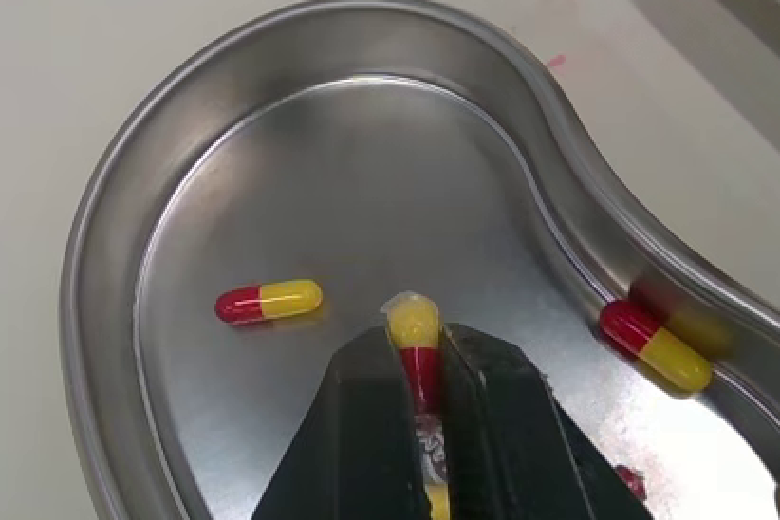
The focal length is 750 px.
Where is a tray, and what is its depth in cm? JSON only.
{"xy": [376, 147], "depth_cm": 17.2}
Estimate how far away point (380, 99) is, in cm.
17.5
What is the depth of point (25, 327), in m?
0.179
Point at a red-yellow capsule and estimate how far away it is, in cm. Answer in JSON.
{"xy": [625, 325], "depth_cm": 14.2}
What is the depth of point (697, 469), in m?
0.134
